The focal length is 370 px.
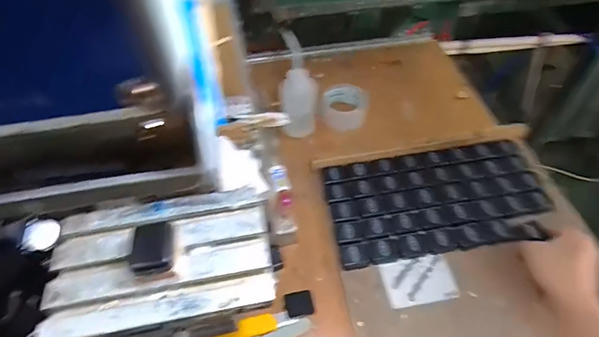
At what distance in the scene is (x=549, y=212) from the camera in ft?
1.934

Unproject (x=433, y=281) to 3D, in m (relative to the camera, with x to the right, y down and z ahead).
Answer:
(0.194, 0.164, 0.543)

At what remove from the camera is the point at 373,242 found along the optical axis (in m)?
0.572

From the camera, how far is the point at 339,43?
35.32 inches

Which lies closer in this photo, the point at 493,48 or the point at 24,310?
the point at 24,310

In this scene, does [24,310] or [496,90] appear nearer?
[24,310]

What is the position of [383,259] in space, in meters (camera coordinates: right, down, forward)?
(0.125, 0.136, 0.558)

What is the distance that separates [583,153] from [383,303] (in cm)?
162.9

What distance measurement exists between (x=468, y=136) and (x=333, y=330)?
0.406m

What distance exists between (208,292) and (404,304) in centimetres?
30.8

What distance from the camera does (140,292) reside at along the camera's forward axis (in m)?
0.326

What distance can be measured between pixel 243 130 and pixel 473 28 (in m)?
1.382

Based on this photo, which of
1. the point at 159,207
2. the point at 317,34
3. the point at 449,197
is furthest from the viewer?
the point at 317,34

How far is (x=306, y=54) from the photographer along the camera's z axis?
0.857 metres

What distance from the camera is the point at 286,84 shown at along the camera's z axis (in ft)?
2.143

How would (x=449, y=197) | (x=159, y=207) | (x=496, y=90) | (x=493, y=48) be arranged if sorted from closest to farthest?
(x=159, y=207) < (x=449, y=197) < (x=493, y=48) < (x=496, y=90)

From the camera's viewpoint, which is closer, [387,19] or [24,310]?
[24,310]

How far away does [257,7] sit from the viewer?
829 mm

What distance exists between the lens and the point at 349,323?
0.519 m

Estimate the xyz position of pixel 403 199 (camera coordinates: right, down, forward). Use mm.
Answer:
(172, 51, 615)

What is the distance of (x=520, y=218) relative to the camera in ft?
1.924

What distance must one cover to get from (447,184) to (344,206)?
18.2cm

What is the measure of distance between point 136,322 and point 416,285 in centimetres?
38.2
